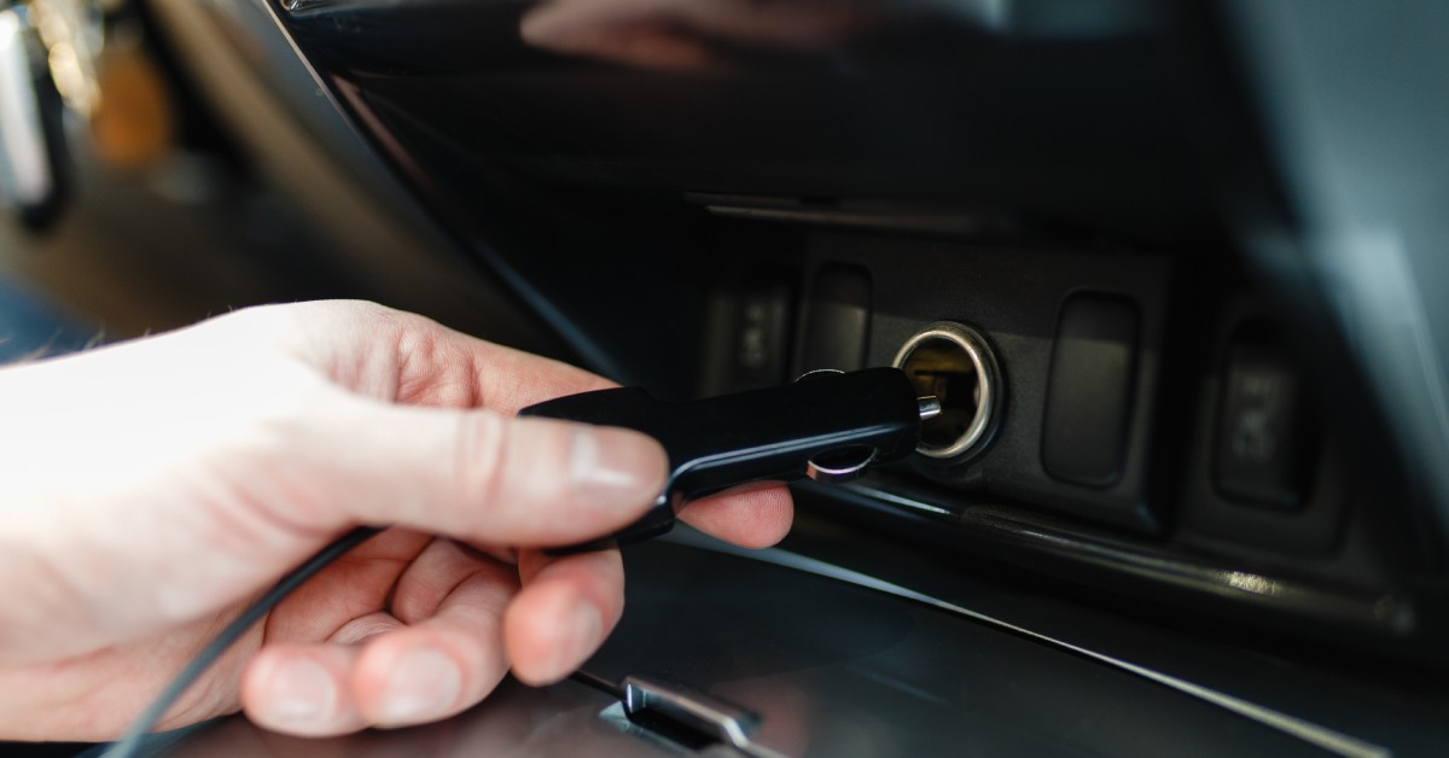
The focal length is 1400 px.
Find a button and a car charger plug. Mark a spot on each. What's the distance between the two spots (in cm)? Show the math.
Button: at (1089, 390), depth ≈ 27.1 cm
Car charger plug: at (756, 435), depth ≈ 26.0 cm
Difference across the image ≈ 6.5 cm
Depth difference = 27.1 − 26.0 = 1.1 cm
Total distance = √(difference across the image² + depth difference²) = √(6.5² + 1.1²) = 6.6 cm
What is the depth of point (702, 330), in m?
0.353
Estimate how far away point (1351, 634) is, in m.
0.245
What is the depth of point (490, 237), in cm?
33.6
